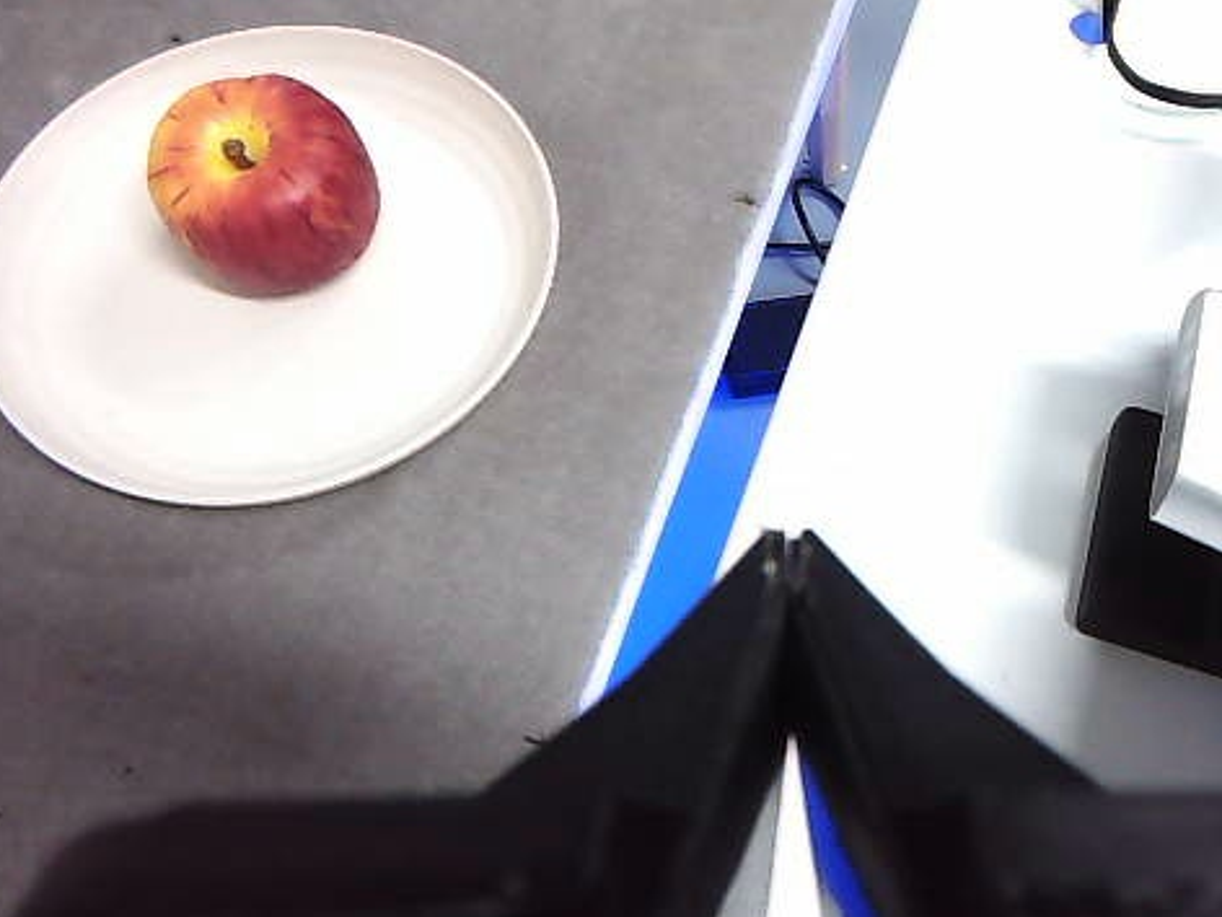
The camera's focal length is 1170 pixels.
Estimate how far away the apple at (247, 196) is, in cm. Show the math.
Real size ≈ 7.0 cm
Edge pixels: (194, 250), (337, 107)
Size in pixels = √((337 - 194)² + (250 - 107)²) = 202 px
Depth = focal length · real size / size in pixels = 1170 · 7.0 / 202 = 40.5 cm
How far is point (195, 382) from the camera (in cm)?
41.3
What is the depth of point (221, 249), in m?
0.407
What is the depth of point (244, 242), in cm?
40.5
